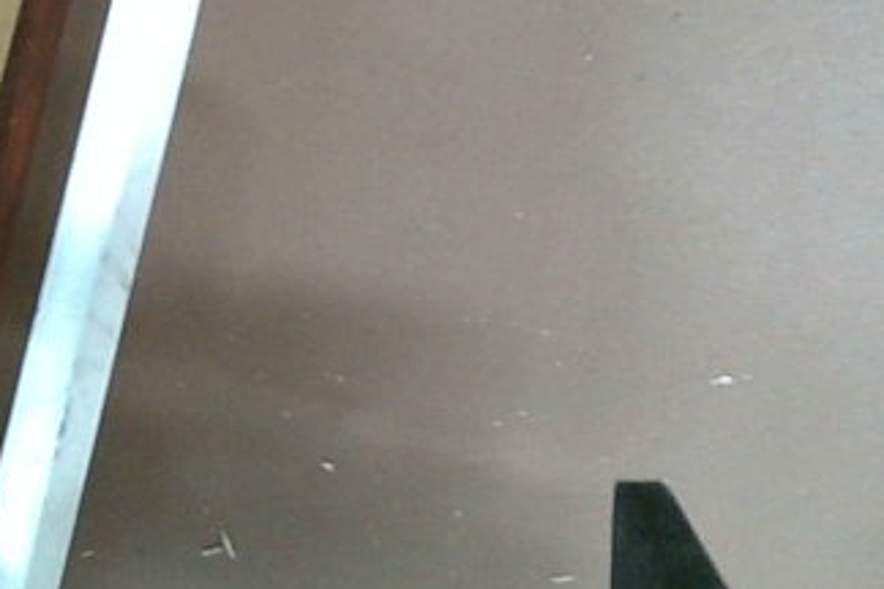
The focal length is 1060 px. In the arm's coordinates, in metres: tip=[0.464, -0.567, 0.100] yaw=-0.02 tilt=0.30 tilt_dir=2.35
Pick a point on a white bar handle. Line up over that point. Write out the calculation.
White bar handle: at (129, 151)
Spot straight below the gripper: (425, 426)
Offset right in the picture ≈ -0.007 m
Offset up in the picture ≈ 0.056 m
Picture right, in the arm's axes = (cos(yaw), sin(yaw)) = (cos(-0.02), sin(-0.02)) = (1.000, -0.020)
Picture up, in the arm's axes = (-sin(yaw), cos(yaw)) = (0.020, 1.000)
Move = offset right · picture right + offset up · picture up = -0.007 · (1.000, -0.020) + 0.056 · (0.020, 1.000) = (-0.006, 0.056) m
New position = tip + move = (0.464, -0.567) + (-0.006, 0.056) = (0.458, -0.511) m
Length of the move = √((-0.006)² + 0.056²) = 0.056 m
Lined up to begin with (within 0.02 m)? 0.056 ≥ 0.02, so no
